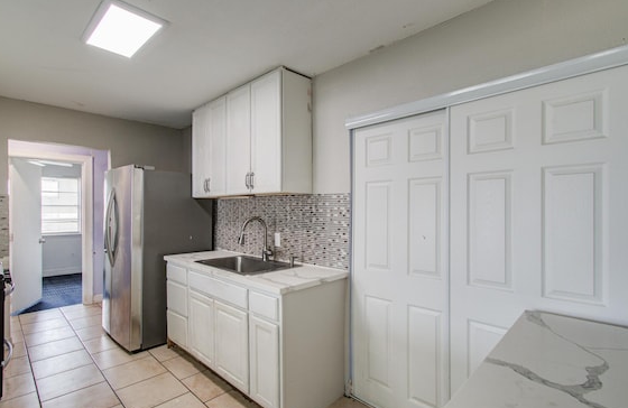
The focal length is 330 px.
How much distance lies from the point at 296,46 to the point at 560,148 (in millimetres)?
1565

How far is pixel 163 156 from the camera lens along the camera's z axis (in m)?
4.15

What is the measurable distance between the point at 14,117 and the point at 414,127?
3644mm

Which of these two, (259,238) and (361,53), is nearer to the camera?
(361,53)

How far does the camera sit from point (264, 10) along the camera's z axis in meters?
1.75

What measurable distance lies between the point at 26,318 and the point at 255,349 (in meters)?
3.38

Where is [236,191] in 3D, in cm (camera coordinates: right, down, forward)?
(-67, -11, 278)

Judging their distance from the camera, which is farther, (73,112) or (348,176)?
(73,112)

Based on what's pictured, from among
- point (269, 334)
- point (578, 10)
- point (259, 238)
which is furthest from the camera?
point (259, 238)

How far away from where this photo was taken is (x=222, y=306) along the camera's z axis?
2.35 metres

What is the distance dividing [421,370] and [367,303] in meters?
0.49

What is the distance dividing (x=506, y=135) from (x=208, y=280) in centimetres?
217

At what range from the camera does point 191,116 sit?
3689 mm

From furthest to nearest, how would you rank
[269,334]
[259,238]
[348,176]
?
[259,238], [348,176], [269,334]

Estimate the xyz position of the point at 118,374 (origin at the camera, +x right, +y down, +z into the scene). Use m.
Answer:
(-1.53, 1.33, 2.51)

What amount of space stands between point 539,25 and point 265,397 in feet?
8.06

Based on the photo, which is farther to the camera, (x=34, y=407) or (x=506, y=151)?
(x=34, y=407)

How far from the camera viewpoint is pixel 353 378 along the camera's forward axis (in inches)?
88.1

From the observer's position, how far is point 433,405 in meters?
1.84

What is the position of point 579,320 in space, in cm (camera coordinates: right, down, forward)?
(110, 48, 137)

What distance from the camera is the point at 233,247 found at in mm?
3348

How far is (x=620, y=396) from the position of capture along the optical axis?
79 centimetres

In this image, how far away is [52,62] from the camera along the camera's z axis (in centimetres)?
231
